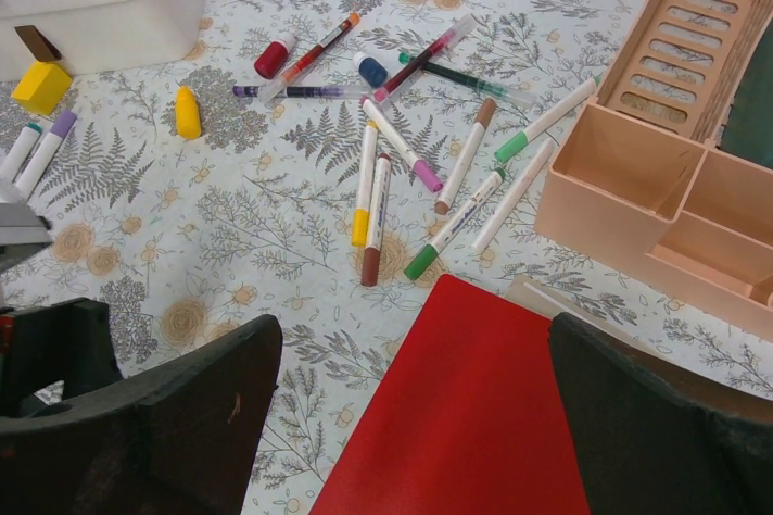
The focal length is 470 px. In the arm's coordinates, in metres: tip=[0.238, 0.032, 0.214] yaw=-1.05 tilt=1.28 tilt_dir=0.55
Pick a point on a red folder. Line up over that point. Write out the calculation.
Red folder: pixel (458, 451)
Going straight down, the gripper lands at: (447, 400)
Error right in the picture ≈ 0.007 m
Error up in the picture ≈ -0.033 m
Picture right, in the arm's axes = (cos(yaw), sin(yaw)) = (cos(-1.05), sin(-1.05)) = (0.498, -0.867)
Picture up, in the arm's axes = (-sin(yaw), cos(yaw)) = (0.867, 0.498)
Move = error right * picture right + error up * picture up = 0.007 * (0.498, -0.867) + (-0.033) * (0.867, 0.498) = (-0.025, -0.023) m
Goal = tip + move = (0.238, 0.032) + (-0.025, -0.023) = (0.213, 0.009) m
Length of the move = sqrt((-0.025)^2 + (-0.023)^2) = 0.034 m
Already lined up (within 0.02 m)? 0.034 >= 0.02, so no
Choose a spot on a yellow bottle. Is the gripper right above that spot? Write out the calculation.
Yellow bottle: pixel (187, 105)
Going straight down, the gripper lands at: (447, 400)
Error right in the picture ≈ -0.245 m
Error up in the picture ≈ 0.283 m
Picture right, in the arm's axes = (cos(yaw), sin(yaw)) = (cos(-1.05), sin(-1.05)) = (0.498, -0.867)
Picture up, in the arm's axes = (-sin(yaw), cos(yaw)) = (0.867, 0.498)
Move = error right * picture right + error up * picture up = -0.245 * (0.498, -0.867) + 0.283 * (0.867, 0.498) = (0.123, 0.353) m
Goal = tip + move = (0.238, 0.032) + (0.123, 0.353) = (0.361, 0.385) m
Length of the move = sqrt(0.123^2 + 0.353^2) = 0.374 m
Lined up (within 0.02 m)? 0.374 >= 0.02, so no
